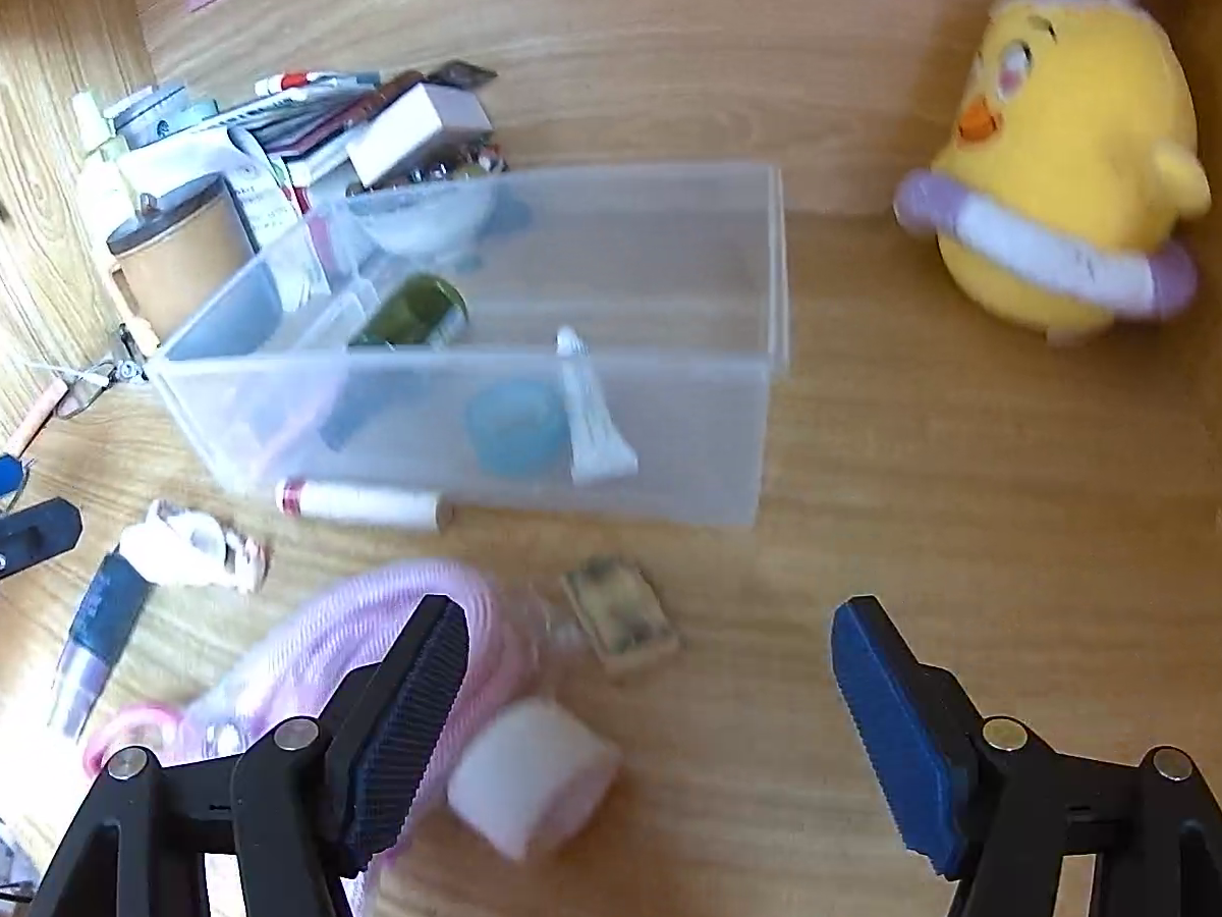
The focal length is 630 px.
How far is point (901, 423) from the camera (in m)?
0.24
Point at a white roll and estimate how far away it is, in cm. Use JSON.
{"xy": [531, 776], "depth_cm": 12.5}
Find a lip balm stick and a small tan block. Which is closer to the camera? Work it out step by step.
Lip balm stick: pixel (363, 503), depth ≈ 22.5 cm
Small tan block: pixel (621, 613), depth ≈ 18.3 cm
Depths: 18.3 < 22.5
Closer to the camera: small tan block
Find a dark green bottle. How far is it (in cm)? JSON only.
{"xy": [414, 313], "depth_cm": 26.5}
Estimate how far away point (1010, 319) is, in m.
0.26
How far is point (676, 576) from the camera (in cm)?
20.3
